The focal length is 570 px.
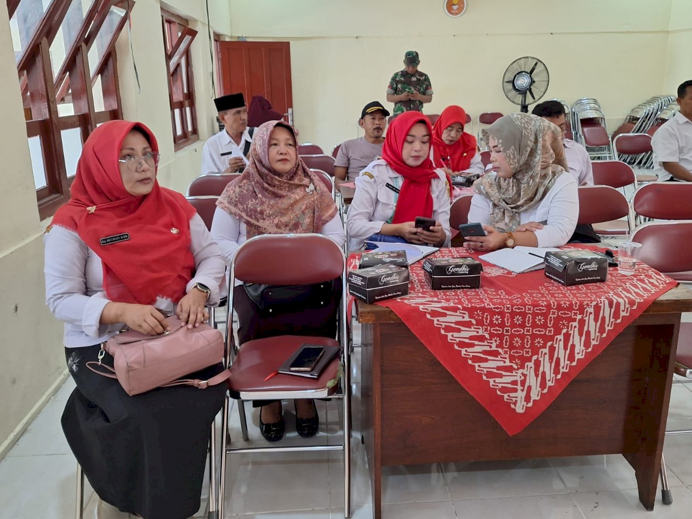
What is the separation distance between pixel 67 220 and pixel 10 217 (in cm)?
77

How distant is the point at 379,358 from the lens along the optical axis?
1739 millimetres

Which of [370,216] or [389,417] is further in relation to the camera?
[370,216]

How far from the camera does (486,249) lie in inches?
84.4

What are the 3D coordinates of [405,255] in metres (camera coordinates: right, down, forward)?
(0.20, -0.02, 1.94)

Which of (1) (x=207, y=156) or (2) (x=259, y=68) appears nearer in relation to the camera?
(1) (x=207, y=156)

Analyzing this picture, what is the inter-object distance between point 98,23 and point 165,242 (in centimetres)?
244

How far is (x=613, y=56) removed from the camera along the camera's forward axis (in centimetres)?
842

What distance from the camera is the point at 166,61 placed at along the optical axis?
4.99 m

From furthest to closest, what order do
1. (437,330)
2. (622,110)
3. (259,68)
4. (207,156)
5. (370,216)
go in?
(622,110), (259,68), (207,156), (370,216), (437,330)

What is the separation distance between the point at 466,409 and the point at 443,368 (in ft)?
0.58

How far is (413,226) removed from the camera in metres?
2.52

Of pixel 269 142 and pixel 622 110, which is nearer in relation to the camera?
pixel 269 142

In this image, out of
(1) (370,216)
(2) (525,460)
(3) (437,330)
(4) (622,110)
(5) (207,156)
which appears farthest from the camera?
(4) (622,110)

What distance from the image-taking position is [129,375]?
1597 millimetres

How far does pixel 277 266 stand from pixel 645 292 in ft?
3.99

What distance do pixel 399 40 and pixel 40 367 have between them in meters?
7.09

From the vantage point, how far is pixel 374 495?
1863 millimetres

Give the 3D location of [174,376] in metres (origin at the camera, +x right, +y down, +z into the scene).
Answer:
(-0.50, 0.34, 1.67)

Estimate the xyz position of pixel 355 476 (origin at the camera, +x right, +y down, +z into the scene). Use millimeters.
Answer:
(34, 792, 2087)

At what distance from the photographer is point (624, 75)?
852 cm

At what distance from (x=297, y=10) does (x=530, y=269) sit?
7.21 metres

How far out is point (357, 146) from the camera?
13.8 ft
